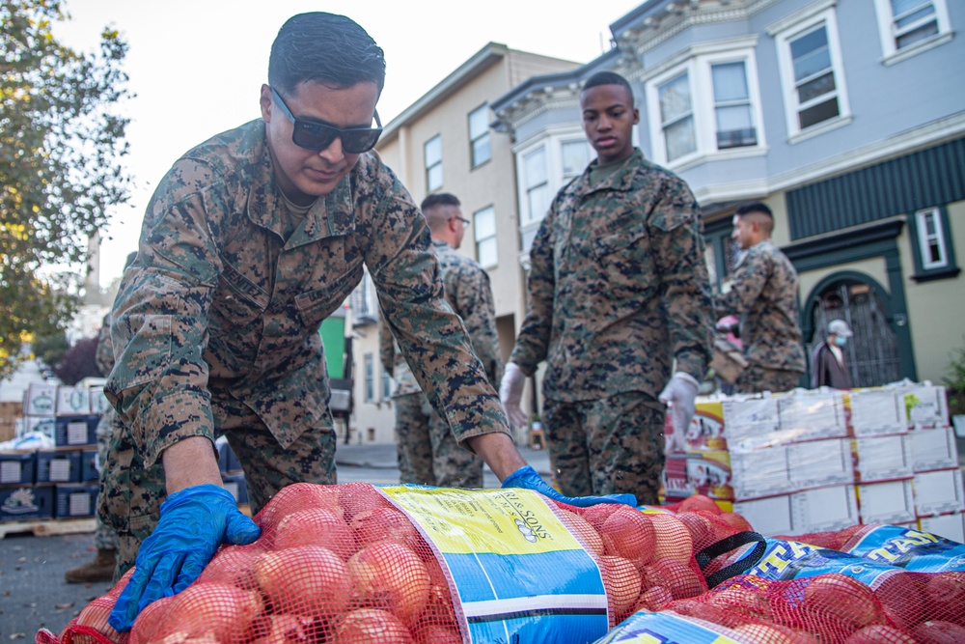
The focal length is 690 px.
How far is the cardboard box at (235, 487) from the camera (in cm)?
663.7
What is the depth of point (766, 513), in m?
4.12
